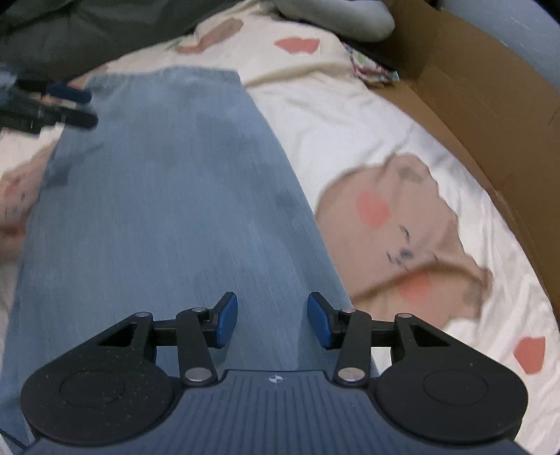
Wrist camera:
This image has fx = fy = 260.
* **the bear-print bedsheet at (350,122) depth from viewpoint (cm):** 30.6
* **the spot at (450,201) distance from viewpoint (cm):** 25.7
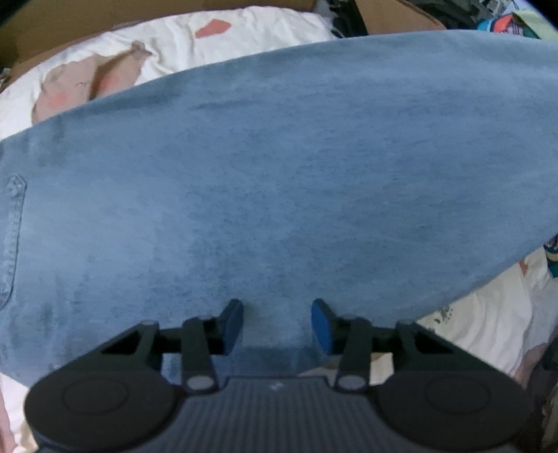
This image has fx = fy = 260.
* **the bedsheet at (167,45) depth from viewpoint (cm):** 27.8
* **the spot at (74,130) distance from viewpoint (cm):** 16.6
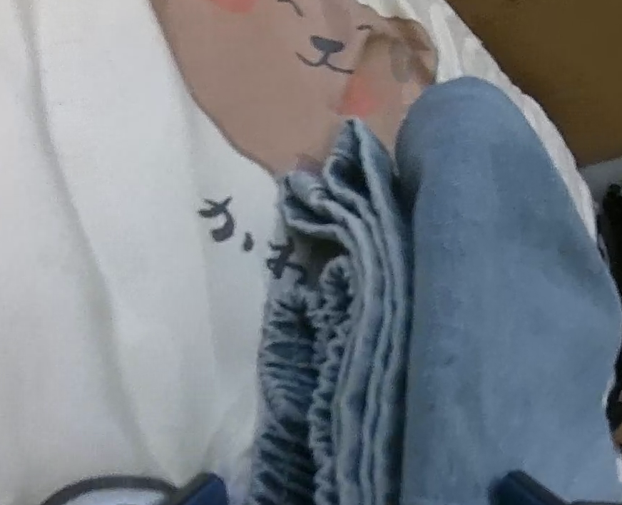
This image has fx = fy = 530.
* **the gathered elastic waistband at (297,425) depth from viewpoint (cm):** 14.2
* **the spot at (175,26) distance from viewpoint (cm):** 17.5
